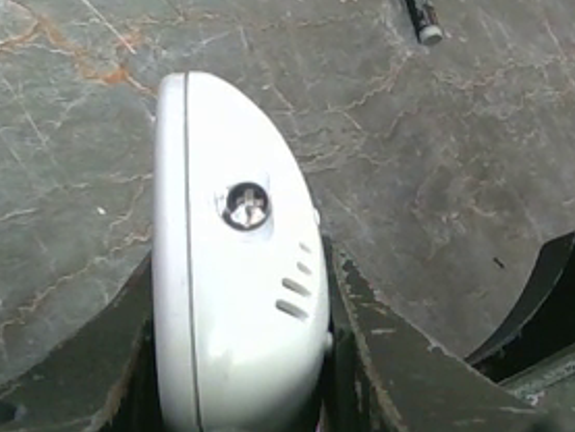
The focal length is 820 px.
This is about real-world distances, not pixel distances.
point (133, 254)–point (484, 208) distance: 17.1cm
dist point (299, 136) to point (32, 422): 21.6cm
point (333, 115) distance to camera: 29.9cm
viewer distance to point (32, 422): 7.4cm
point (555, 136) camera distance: 40.5cm
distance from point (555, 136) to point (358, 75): 13.7cm
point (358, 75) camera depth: 31.8cm
